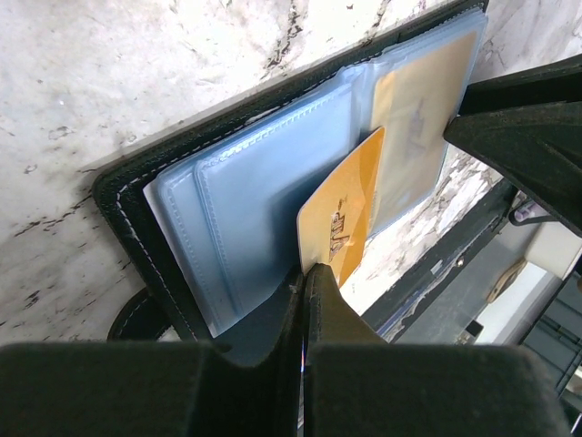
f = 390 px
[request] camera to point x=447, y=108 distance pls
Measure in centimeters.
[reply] Estimated at 16.3 centimeters.
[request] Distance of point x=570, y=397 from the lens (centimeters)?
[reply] The camera is 216.2 centimeters from point x=570, y=397.
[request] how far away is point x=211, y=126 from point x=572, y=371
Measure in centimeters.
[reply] 264.8 centimeters
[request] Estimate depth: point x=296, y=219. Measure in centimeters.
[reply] About 12.2 centimeters from the camera.
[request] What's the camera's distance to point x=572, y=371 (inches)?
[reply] It's about 79.8 inches away.
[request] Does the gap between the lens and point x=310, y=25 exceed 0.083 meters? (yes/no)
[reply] yes
